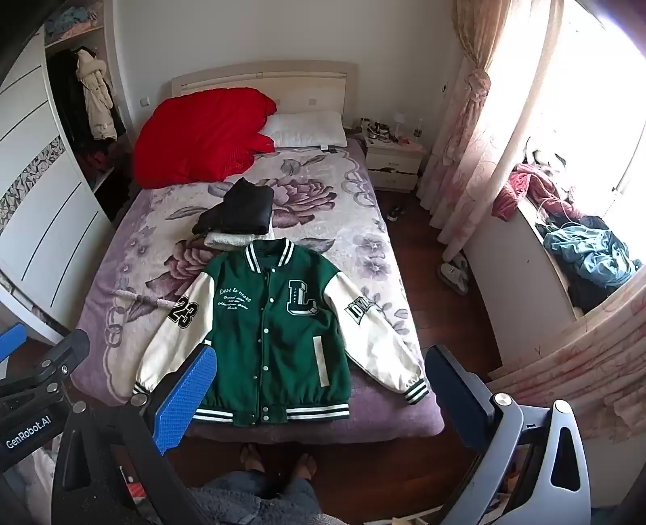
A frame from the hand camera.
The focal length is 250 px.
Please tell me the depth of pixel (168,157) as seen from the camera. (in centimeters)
I'd estimate 115.9 cm.
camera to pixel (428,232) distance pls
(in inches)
I'd say 67.5 in.
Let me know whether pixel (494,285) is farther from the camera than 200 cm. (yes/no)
no
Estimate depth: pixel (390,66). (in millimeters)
Pixel (390,66) sits about 1360 mm away.
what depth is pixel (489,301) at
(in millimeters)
1275 mm or so.
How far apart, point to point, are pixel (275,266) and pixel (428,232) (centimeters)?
I'd say 127.1 cm.
